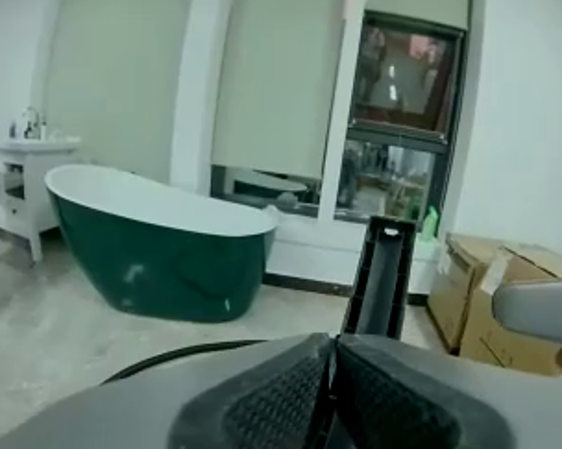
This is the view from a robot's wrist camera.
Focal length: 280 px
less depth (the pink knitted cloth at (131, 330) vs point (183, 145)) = Not found
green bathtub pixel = (156, 241)
